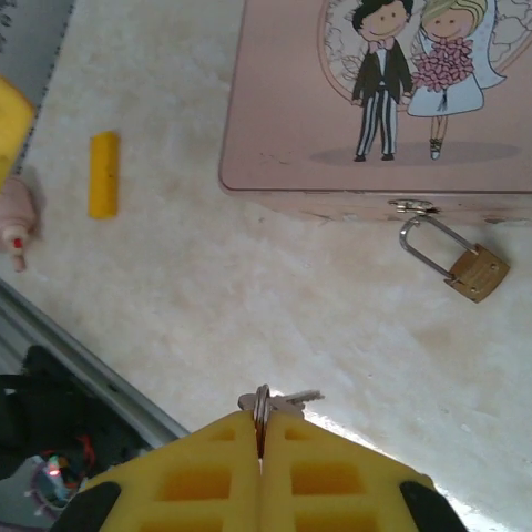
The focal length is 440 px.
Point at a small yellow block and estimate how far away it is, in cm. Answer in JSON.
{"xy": [102, 174], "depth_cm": 45.8}
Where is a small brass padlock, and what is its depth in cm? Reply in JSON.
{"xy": [477, 273], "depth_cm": 25.7}
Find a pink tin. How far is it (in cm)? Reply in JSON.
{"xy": [421, 101], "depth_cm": 22.1}
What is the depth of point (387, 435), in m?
0.29
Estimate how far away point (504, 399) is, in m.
0.26
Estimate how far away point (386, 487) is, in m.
0.06
